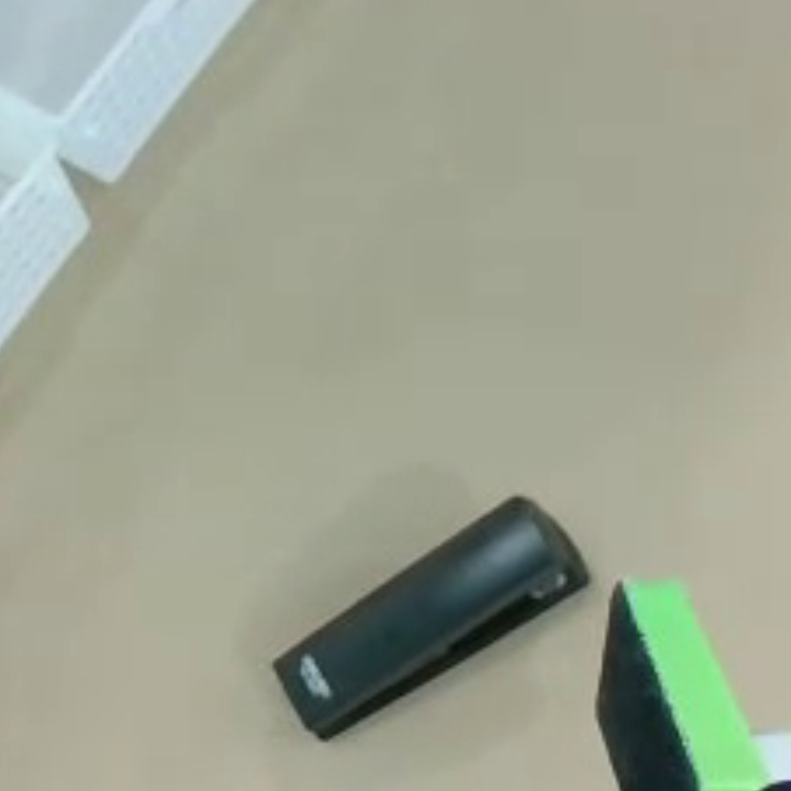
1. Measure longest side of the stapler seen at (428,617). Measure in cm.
11.6cm.
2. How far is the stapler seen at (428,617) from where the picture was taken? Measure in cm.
42.5cm.
